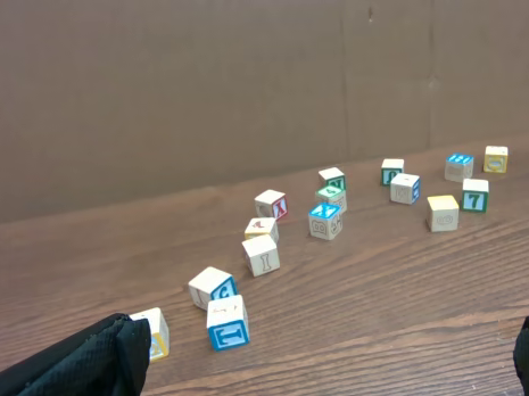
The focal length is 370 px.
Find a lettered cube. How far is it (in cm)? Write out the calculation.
Location: (229, 333)
Endpoints: (222, 299), (232, 347)
Size in the image = sqrt((232 - 222)**2 + (347 - 299)**2) = 49 px
Actual size ~ 4.1 cm
Distance from the camera = focal length * actual size / size in the image = 370 * 4.1 / 49 = 31.0 cm
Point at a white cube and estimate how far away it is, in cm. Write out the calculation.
Location: (262, 250)
Endpoints: (257, 237), (267, 272)
Size in the image = sqrt((267 - 257)**2 + (272 - 237)**2) = 36 px
Actual size ~ 3.9 cm
Distance from the camera = focal length * actual size / size in the image = 370 * 3.9 / 36 = 40.1 cm
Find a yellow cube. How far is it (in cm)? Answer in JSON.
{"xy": [496, 153], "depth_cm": 54.0}
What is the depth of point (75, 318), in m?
0.366
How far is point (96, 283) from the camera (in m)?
0.414
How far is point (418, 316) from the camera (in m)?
0.322
